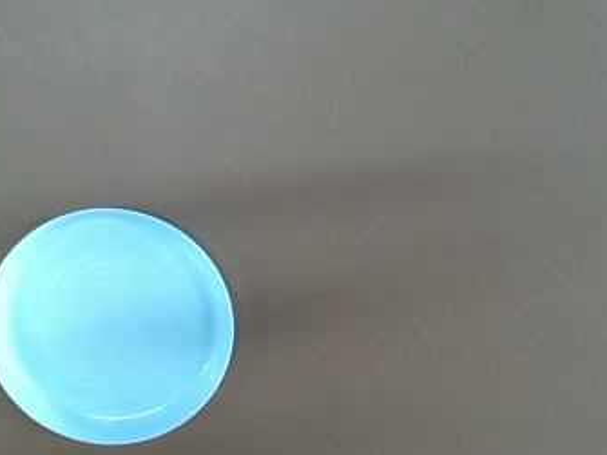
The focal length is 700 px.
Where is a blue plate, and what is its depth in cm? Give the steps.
Location: (107, 305)
Endpoints: (108, 209), (108, 443)
Size in pixels = 443 - 209 = 234 px
Actual size: about 18.3 cm
Depth = focal length * actual size / size in pixels = 700 * 18.3 / 234 = 54.7 cm
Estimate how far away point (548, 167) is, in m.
0.524
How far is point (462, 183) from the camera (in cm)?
52.5
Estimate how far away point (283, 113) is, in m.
0.508
